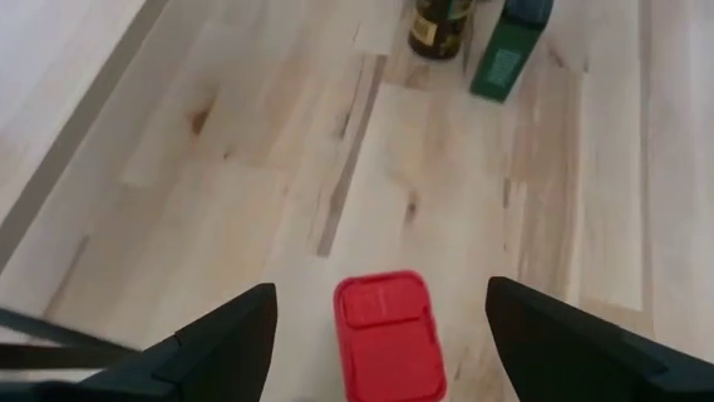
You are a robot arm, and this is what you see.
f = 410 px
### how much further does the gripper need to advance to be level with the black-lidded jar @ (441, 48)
0.284 metres.

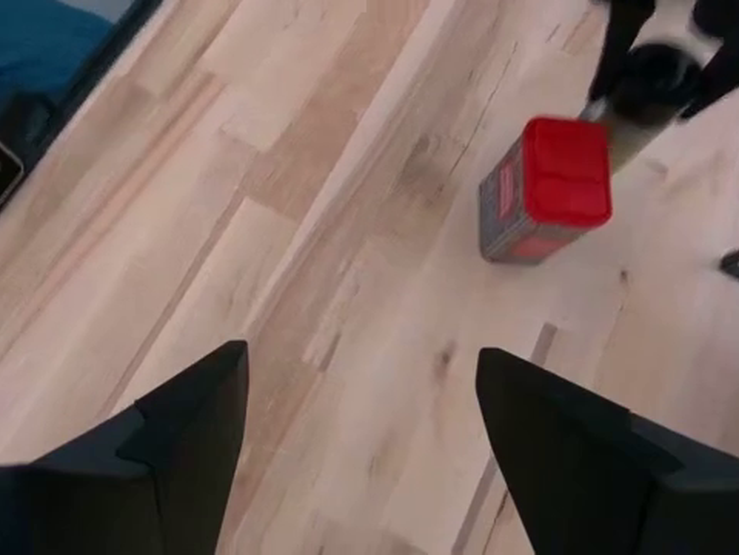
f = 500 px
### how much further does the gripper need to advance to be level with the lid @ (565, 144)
0.193 metres.

